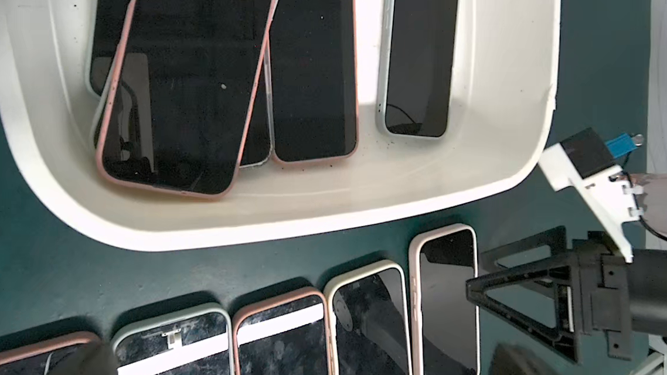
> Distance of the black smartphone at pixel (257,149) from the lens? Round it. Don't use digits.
twenty-six centimetres
